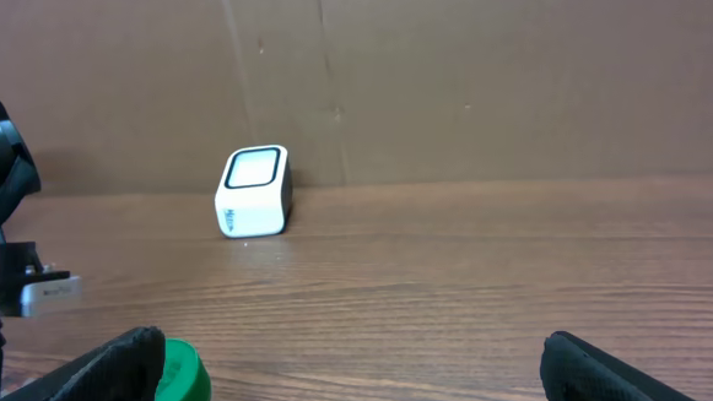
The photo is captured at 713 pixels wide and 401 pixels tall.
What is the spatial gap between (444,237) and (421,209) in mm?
82

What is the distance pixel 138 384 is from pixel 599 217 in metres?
0.52

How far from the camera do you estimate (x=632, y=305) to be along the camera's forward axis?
342 millimetres

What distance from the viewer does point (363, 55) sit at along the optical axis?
0.56 meters

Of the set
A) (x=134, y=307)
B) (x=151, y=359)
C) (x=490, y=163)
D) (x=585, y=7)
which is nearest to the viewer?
(x=151, y=359)

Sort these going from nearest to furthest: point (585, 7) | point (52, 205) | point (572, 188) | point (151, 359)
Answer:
1. point (151, 359)
2. point (585, 7)
3. point (572, 188)
4. point (52, 205)

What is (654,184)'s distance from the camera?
21.10 inches

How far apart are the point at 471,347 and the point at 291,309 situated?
0.17 m

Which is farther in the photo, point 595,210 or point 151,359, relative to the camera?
point 595,210

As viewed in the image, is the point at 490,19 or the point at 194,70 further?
the point at 194,70

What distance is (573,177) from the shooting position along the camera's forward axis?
1.902ft

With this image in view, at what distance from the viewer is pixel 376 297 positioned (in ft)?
1.29

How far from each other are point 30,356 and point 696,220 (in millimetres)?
712

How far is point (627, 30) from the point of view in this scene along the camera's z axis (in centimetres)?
48.9

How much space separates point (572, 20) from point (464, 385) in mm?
456

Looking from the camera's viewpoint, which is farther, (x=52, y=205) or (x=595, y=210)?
(x=52, y=205)

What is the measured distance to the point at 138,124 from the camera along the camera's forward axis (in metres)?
0.69

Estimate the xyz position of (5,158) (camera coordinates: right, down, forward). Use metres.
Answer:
(-0.210, -0.025, 0.234)

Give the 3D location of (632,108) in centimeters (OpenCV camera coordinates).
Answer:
(36.5, -12.2, 52.5)

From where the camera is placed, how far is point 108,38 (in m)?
0.63

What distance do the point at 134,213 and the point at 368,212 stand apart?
40.1cm

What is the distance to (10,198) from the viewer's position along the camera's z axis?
0.786 ft

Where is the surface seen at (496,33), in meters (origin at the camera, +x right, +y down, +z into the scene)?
(0.182, -0.217, 0.519)
